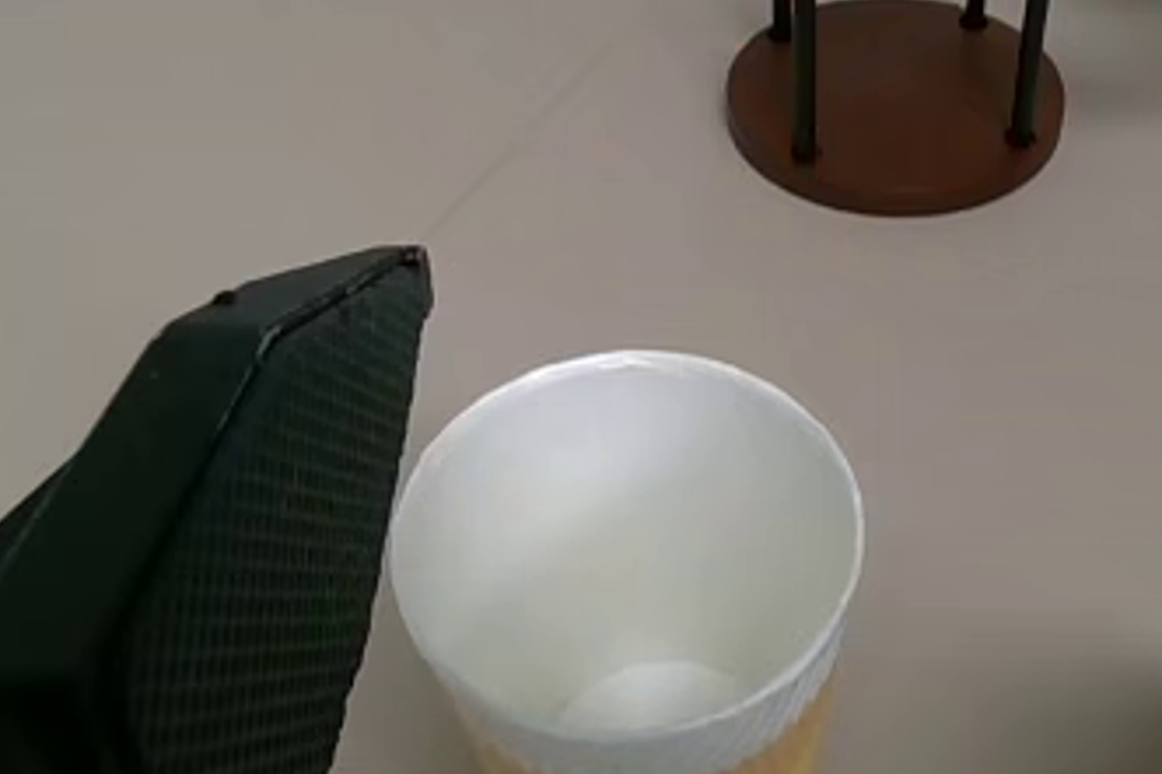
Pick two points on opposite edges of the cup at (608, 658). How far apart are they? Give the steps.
Actual size ≈ 6.3 cm
Endpoints: (469, 730), (864, 526)
Size in the image = √((864 - 469)² + (730 - 526)²) = 445 px
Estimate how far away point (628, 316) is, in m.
0.351
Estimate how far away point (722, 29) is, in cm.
45.2
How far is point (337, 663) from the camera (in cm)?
8.3
